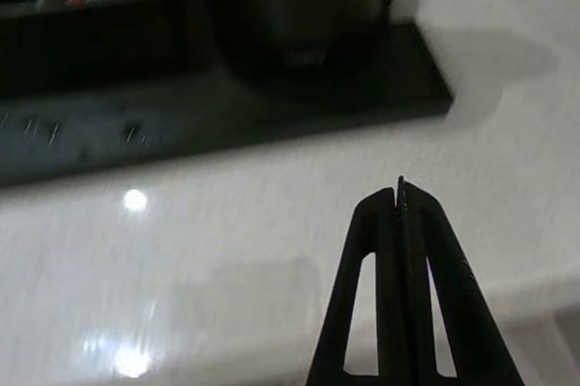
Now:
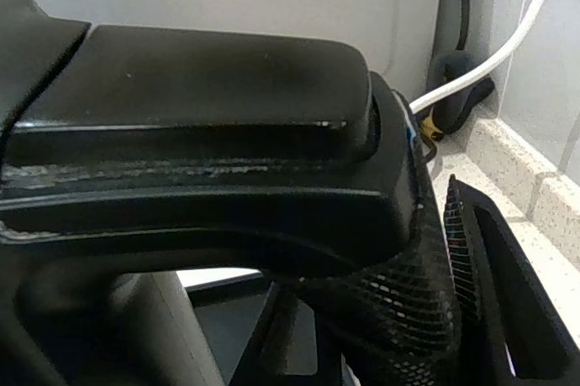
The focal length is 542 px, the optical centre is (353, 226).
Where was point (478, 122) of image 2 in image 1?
out of view
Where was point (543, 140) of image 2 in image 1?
out of view
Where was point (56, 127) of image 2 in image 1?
out of view
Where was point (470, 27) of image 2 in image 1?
out of view
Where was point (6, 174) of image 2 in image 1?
out of view
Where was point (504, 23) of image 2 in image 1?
out of view
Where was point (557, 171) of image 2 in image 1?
out of view
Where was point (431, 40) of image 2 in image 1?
out of view
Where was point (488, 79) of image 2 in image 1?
out of view
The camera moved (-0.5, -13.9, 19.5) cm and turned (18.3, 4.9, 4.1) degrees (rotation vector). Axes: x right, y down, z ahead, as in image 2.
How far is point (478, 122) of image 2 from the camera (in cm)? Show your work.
Match in image 1: out of view, so can't triangulate
Depth ≈ 48.9 cm
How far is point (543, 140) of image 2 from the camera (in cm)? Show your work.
Match in image 1: out of view, so can't triangulate
Depth ≈ 43.2 cm
